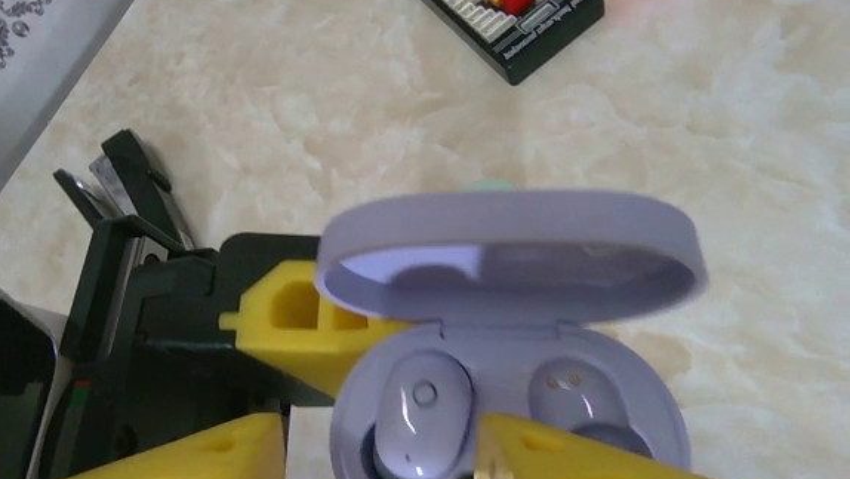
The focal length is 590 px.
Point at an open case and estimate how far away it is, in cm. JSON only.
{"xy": [638, 411], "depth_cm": 9.4}
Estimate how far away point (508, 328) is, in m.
0.105
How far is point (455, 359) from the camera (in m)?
0.103
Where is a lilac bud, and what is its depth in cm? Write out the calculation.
Location: (422, 418)
Opposite edges: (378, 409), (468, 426)
Size in the image = √((468 − 378)² + (426 − 409)²) = 92 px
Physical size ≈ 1.6 cm
Distance = focal length × physical size / size in the image = 590 × 1.6 / 92 = 10.3 cm
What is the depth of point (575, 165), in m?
0.305
